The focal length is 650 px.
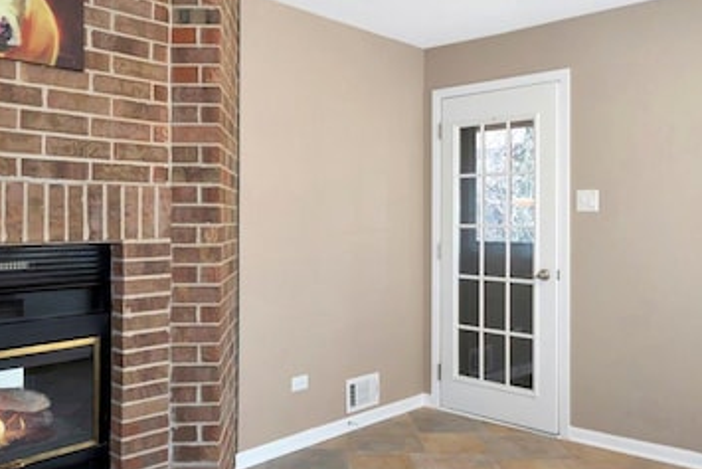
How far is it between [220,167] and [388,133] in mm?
1729

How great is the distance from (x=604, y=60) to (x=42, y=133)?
294 cm

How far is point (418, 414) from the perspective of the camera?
4.30 metres

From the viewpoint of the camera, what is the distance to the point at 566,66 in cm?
379

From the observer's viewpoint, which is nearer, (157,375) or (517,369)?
(157,375)

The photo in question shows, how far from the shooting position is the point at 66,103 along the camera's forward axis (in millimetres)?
2304

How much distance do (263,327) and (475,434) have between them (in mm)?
1454

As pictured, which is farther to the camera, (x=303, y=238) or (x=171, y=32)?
(x=303, y=238)

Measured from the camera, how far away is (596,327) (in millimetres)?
3742

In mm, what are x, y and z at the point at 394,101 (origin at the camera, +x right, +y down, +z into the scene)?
(283, -871, 4234)

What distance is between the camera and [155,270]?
2.61 metres

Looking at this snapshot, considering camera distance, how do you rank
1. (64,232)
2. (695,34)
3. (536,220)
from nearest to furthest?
1. (64,232)
2. (695,34)
3. (536,220)

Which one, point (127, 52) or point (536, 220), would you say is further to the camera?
point (536, 220)

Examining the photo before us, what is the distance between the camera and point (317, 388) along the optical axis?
3.76m

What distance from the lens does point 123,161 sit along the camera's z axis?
249cm

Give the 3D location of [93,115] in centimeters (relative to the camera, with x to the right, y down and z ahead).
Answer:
(-95, -44, 238)

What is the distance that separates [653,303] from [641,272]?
0.58 feet

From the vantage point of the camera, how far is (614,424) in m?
3.68

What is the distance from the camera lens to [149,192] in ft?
8.45

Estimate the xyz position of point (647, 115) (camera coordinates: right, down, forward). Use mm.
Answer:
(1598, -643, 3510)

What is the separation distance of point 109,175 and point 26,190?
32 centimetres

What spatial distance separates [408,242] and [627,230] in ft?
4.52

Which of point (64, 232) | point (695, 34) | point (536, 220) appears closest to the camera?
point (64, 232)
